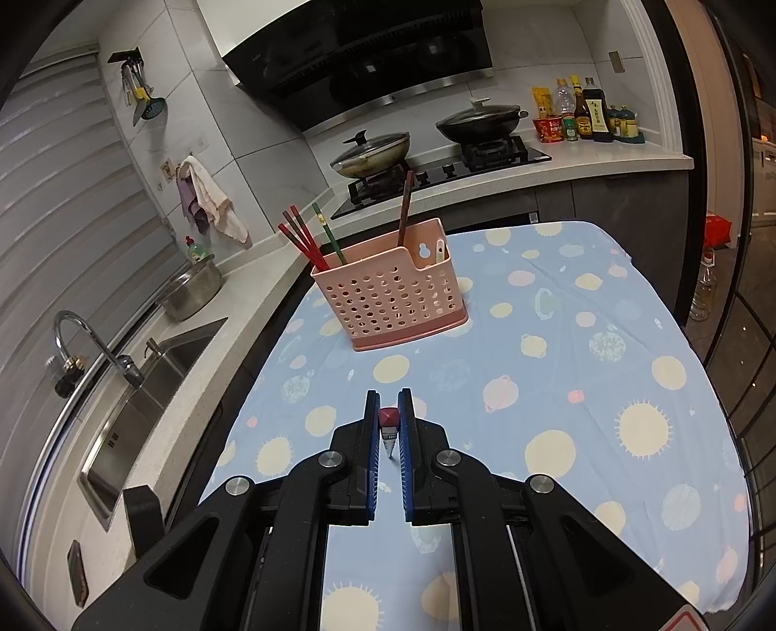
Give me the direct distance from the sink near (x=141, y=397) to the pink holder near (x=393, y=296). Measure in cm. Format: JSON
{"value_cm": 82.0}
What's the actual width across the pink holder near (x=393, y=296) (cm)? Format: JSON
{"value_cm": 17.9}
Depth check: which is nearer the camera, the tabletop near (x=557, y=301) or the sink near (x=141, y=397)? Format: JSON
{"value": "tabletop"}
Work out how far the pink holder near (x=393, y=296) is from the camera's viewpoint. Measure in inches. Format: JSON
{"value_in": 15.8}
